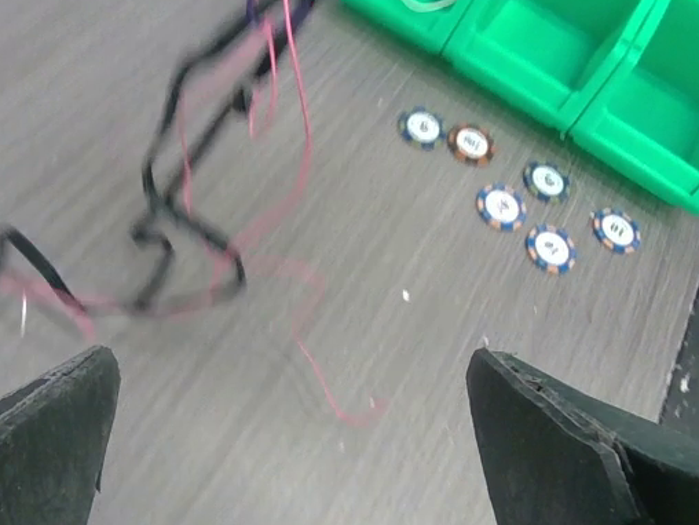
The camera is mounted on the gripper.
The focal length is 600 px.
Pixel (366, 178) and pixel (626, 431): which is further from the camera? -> pixel (366, 178)
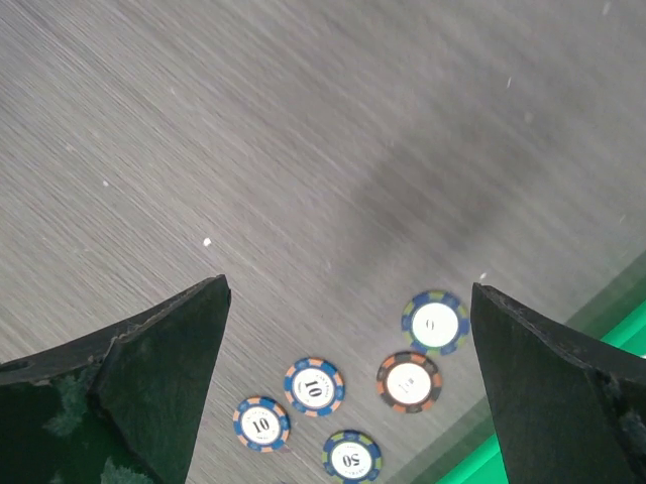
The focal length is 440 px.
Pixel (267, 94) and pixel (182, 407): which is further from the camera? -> pixel (267, 94)
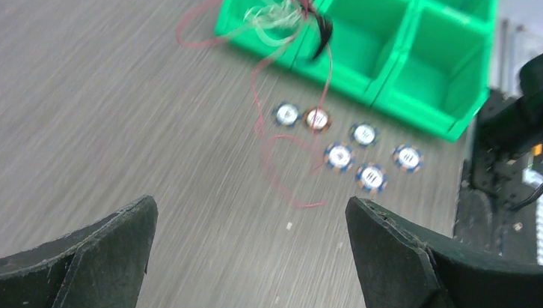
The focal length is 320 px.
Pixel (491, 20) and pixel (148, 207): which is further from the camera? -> pixel (491, 20)
